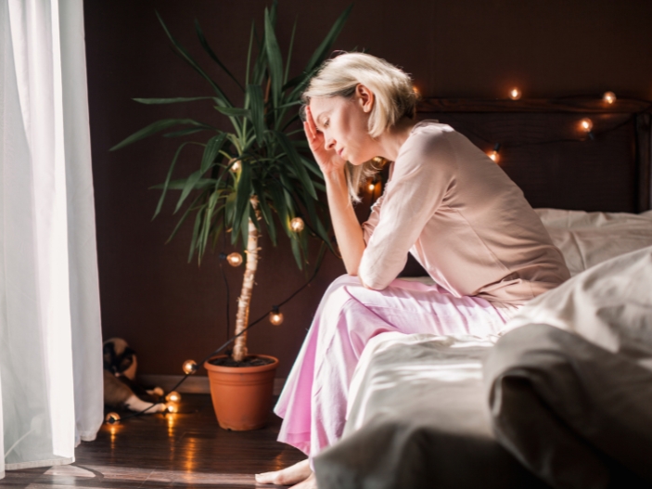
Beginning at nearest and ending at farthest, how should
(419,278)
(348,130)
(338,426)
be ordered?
(338,426)
(348,130)
(419,278)

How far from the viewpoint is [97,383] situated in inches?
87.0

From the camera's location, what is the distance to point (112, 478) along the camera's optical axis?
75.1 inches

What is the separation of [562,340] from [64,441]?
71.5 inches

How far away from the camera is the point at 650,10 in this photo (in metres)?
2.79

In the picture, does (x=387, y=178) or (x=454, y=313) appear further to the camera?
(x=387, y=178)

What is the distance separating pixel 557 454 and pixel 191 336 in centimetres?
258

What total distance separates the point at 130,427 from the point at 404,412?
6.72 ft

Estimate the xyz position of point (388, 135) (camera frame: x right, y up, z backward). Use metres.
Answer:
(0.19, 0.34, -1.85)

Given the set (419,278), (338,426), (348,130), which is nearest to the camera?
(338,426)

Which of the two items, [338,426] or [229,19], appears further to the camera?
[229,19]

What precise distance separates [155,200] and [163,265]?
0.32 m

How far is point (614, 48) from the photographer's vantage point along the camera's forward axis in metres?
2.80

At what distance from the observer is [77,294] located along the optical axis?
2170 mm

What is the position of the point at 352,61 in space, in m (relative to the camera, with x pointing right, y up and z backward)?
(0.08, 0.56, -1.85)

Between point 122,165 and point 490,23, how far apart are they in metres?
1.89

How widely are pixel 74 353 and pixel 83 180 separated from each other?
63cm

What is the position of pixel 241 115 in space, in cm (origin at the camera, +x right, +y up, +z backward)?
(-33, 50, -232)

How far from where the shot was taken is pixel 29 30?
193 cm

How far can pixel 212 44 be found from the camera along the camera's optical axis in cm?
289

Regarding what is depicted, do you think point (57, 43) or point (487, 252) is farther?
point (57, 43)

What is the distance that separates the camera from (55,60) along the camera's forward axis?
2018mm

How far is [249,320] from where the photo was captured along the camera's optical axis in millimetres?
2958
